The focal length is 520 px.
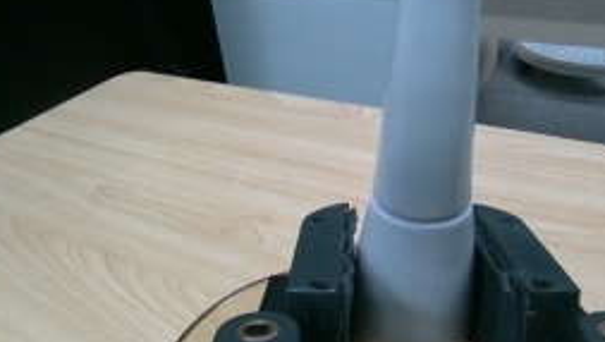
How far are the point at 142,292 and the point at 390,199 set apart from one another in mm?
250

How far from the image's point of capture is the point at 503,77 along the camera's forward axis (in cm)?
172.4

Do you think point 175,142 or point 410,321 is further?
point 175,142

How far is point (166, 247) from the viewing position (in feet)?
1.092

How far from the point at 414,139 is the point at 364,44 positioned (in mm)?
1421

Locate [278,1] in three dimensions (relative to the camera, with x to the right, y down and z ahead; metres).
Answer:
(-0.061, -0.480, 1.541)

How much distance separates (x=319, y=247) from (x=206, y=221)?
0.270m

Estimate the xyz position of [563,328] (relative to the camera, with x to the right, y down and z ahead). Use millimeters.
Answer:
(38, 23, 70)

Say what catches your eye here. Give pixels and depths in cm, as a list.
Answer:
- slim white-and-grey electric toothbrush [429, 216]: 8.2 cm

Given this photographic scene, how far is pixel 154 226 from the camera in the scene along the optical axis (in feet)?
1.162

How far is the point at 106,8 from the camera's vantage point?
1479mm

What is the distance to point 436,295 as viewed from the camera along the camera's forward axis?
0.085 m

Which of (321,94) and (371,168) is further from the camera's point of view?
(321,94)

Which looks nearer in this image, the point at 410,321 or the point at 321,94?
the point at 410,321

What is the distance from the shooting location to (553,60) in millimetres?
1567

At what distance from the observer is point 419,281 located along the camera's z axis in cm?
8.4

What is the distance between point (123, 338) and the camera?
0.901ft

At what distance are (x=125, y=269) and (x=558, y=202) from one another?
0.886 ft
